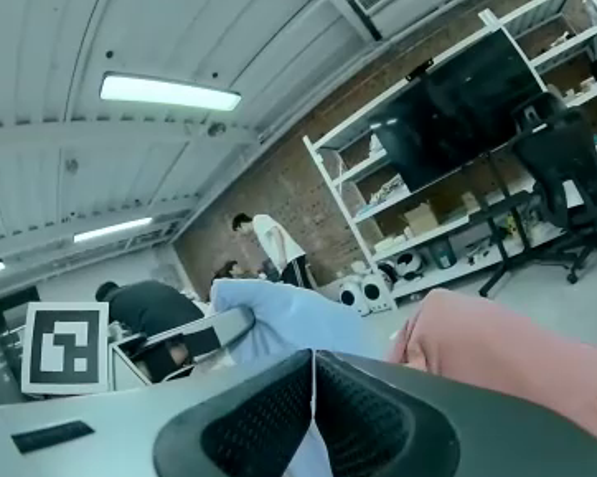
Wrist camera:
How far away does the point at (419, 56) sit from the point where this was shot?

about 2.08 m

I'd like the distance from the camera to the point at (470, 197).

about 1.81 m

What is the distance between the camera and the point at (348, 250)?

about 3.11 m

Which is more close to camera, the point at (454, 288) or the point at (211, 231)?

the point at (454, 288)

